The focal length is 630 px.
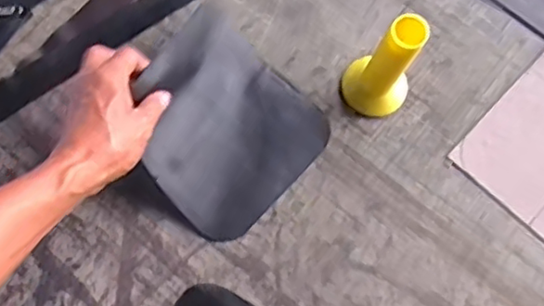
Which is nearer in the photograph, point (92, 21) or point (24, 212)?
point (24, 212)

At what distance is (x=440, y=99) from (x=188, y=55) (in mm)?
250

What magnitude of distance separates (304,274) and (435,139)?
18.3 cm

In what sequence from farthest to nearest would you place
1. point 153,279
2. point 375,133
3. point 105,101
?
point 375,133 > point 153,279 > point 105,101

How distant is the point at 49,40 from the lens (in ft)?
2.031

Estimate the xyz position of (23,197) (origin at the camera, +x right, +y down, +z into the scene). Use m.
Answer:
(-0.164, 0.030, 0.402)

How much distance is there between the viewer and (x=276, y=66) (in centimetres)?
62.8

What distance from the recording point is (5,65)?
0.603 meters

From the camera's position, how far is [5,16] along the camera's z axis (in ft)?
2.013

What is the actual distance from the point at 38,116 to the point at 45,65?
0.184ft

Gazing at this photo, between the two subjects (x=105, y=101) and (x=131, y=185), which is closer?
(x=105, y=101)

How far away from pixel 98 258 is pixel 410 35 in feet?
1.077

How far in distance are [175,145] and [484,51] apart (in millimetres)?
323

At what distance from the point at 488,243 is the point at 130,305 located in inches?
13.00

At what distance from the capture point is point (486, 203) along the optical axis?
23.92 inches

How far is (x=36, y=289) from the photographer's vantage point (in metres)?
0.546

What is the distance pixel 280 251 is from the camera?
1.892 feet

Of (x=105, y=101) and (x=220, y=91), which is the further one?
(x=220, y=91)

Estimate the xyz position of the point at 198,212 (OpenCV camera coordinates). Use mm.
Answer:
(-67, 54, 567)

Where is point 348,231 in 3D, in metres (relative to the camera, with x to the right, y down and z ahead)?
(0.070, 0.072, 0.589)

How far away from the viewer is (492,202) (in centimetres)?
60.8

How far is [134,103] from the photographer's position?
49.9 centimetres

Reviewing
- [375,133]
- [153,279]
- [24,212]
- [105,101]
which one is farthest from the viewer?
[375,133]
